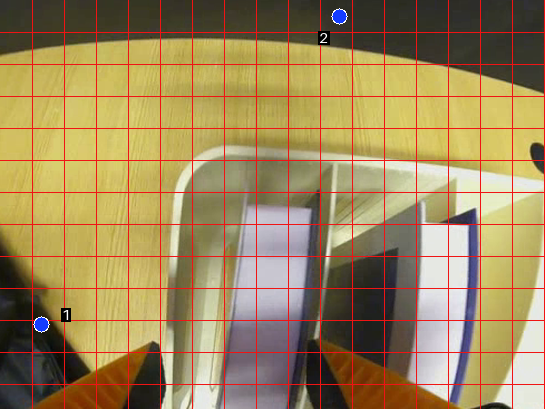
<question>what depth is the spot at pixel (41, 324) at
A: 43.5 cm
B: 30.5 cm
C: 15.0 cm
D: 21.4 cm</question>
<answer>B</answer>
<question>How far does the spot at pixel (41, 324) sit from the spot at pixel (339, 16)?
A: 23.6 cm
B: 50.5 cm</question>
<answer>B</answer>
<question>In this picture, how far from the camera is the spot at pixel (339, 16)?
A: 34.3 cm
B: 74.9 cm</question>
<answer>A</answer>
